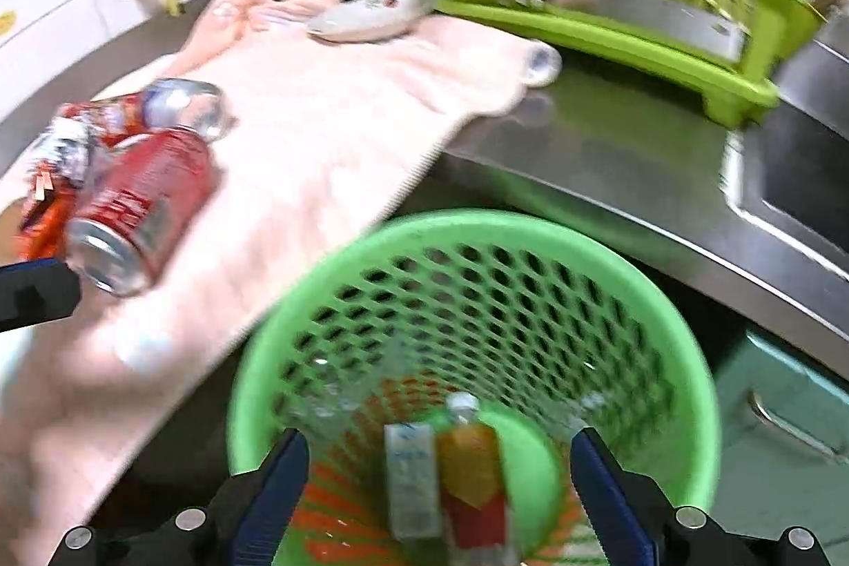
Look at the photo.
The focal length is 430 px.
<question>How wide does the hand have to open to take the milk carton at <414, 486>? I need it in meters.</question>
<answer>0.048 m</answer>
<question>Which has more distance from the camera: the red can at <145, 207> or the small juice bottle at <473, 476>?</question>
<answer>The small juice bottle</answer>
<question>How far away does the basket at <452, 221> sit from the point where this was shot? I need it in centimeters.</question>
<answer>28.7 cm</answer>
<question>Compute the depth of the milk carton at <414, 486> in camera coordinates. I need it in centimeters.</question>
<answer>35.3 cm</answer>
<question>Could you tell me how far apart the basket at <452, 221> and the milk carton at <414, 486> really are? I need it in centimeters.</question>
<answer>22.6 cm</answer>
